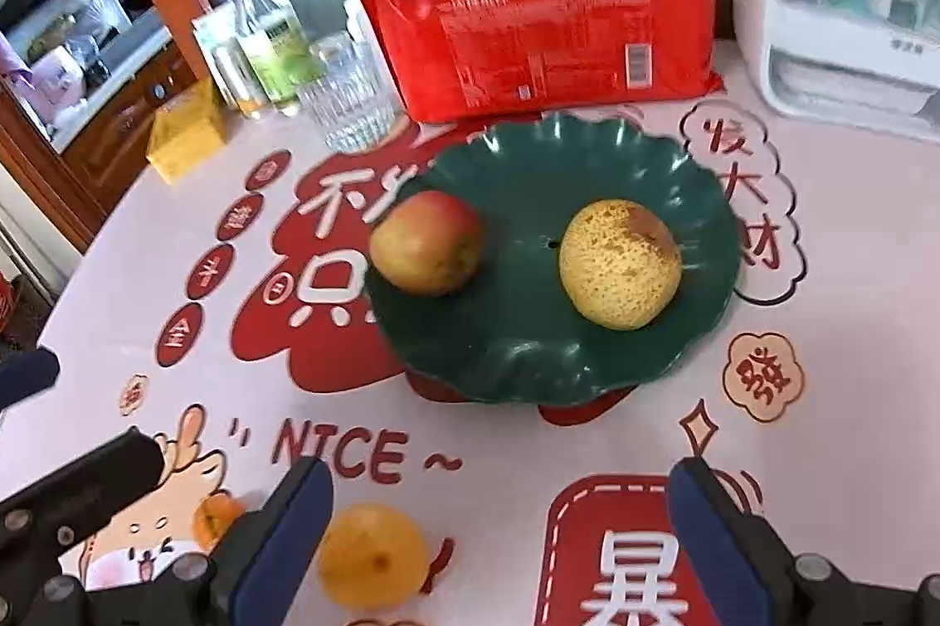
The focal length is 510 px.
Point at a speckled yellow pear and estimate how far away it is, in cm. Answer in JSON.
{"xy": [620, 263], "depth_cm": 24.4}
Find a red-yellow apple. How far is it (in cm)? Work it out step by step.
Pixel: (426, 240)
Edge pixels: (393, 286), (467, 205)
Size in the image = √((467 − 393)² + (286 − 205)²) = 110 px
Actual size ≈ 6.5 cm
Distance from the camera = focal length × actual size ÷ size in the image = 510 × 6.5 ÷ 110 = 30.1 cm
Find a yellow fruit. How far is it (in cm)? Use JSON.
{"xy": [372, 555], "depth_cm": 19.9}
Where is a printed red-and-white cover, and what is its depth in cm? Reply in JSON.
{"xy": [913, 336], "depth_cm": 24.3}
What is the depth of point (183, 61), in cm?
129.9
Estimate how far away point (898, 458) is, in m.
0.210
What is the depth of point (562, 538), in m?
0.234
